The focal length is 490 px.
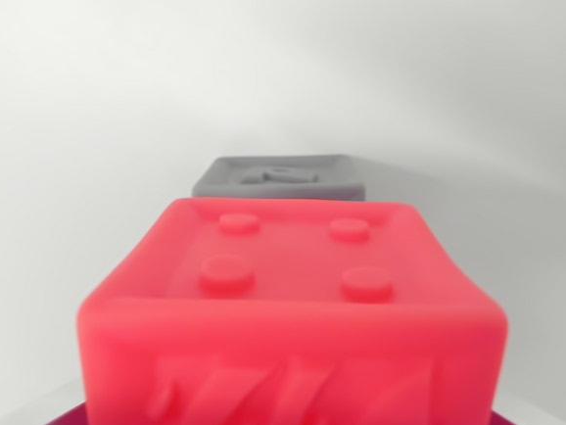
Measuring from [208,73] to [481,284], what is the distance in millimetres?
146

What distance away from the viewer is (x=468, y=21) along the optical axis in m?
0.186

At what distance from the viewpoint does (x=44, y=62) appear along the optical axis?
0.194 metres

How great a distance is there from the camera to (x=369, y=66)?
19.1cm

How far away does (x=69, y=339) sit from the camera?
0.228 m

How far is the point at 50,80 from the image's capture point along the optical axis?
0.644ft

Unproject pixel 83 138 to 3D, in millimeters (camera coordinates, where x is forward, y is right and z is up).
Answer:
(202, -80, 30)

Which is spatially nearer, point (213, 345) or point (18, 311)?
point (213, 345)

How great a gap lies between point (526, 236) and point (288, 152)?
107 millimetres

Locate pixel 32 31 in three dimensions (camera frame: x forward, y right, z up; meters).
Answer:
(0.191, -0.094, 0.068)

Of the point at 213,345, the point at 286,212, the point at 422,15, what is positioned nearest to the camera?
the point at 213,345

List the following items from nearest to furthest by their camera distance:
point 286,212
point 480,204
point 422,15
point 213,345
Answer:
point 213,345
point 286,212
point 422,15
point 480,204

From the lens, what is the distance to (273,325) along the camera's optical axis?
0.215 feet

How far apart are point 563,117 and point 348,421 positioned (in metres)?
0.174

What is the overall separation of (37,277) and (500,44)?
0.700 ft

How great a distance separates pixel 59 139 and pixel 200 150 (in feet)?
0.185

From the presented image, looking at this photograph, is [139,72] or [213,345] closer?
[213,345]

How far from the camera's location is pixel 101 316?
0.214 ft

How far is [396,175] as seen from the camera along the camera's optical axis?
0.203m

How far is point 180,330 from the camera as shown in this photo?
0.066 m

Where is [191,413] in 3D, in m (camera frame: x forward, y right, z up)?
(0.070, -0.013, -0.028)

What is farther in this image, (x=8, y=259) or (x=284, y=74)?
(x=8, y=259)

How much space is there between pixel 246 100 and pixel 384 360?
147mm
